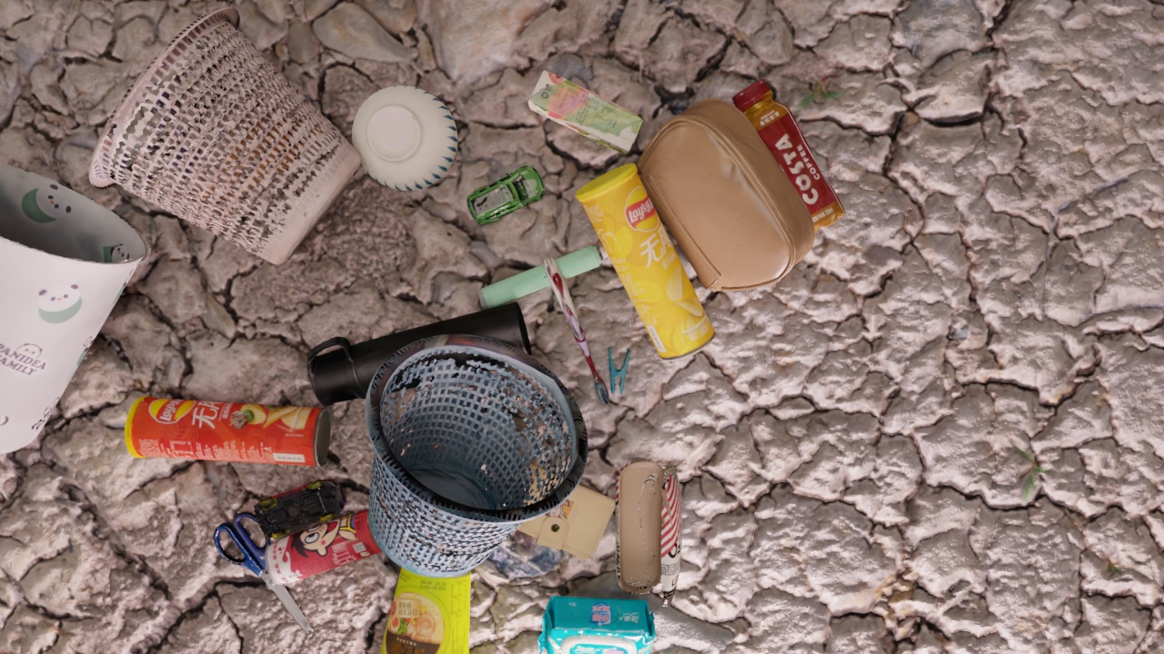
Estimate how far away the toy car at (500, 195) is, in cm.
94.2
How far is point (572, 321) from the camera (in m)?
0.94
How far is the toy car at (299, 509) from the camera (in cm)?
98.4
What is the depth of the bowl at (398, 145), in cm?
92.0
